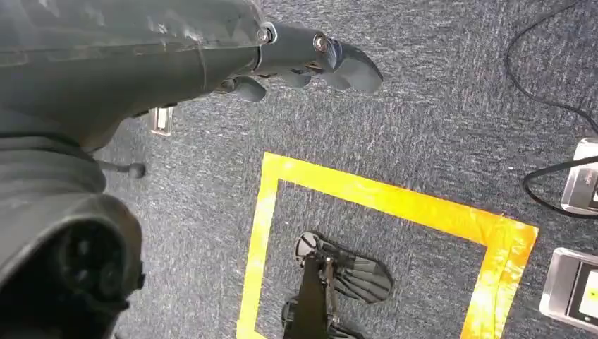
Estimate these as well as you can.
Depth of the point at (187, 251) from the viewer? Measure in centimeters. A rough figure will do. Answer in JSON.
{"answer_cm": 95}
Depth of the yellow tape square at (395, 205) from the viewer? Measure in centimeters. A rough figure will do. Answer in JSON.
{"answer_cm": 59}
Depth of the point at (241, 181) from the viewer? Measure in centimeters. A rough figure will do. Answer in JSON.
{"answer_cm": 80}
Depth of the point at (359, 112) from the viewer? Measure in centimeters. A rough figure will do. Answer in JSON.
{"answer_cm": 61}
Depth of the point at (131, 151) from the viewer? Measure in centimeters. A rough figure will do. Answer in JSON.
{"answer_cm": 107}
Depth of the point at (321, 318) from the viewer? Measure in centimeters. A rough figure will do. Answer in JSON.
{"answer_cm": 43}
